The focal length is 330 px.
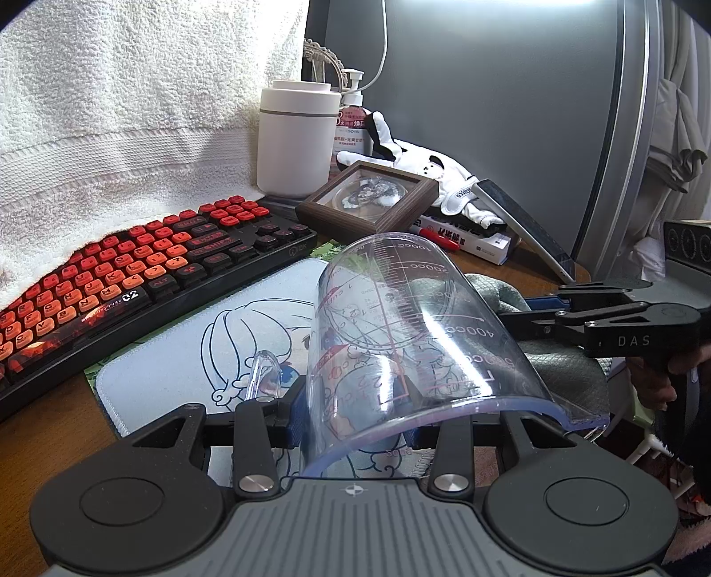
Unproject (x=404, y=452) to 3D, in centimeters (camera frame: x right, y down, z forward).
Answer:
(2.1, 6.5, 13.7)

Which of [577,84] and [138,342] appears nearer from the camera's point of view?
[138,342]

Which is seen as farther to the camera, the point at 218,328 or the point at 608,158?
the point at 608,158

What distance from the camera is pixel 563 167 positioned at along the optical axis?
365 mm

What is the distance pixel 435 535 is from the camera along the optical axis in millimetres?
46

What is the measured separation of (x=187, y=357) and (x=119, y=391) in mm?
49

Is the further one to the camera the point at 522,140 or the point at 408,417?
the point at 522,140

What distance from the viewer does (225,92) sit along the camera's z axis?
288 mm

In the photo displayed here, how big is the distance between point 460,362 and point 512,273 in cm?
27.6

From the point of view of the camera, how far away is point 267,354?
18.8 cm

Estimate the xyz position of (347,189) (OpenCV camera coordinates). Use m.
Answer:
(-0.012, -0.136, 0.363)

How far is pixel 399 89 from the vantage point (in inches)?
17.82

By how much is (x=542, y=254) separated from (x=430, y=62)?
34.2cm

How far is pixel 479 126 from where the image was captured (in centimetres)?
41.4

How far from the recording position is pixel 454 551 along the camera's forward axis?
0.042 meters

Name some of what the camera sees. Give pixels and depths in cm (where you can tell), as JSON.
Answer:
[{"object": "keyboard", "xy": [133, 274], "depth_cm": 20.1}, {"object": "mat", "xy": [200, 355], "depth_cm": 18.1}, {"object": "clear cup", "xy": [399, 337]}]

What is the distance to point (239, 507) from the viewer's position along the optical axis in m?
0.052

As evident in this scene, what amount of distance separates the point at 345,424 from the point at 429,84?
1.709 feet
